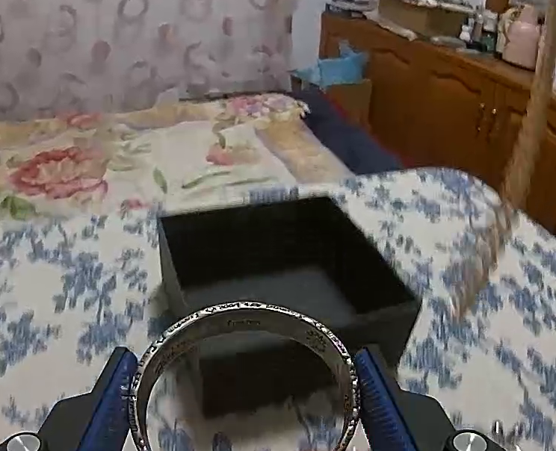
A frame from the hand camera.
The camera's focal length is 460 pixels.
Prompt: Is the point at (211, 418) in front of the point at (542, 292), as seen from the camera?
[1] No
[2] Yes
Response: 2

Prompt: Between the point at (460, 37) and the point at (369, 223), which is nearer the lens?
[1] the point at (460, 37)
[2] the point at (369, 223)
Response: 2

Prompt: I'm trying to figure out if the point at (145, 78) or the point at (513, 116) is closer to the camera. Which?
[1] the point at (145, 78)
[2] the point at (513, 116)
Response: 2

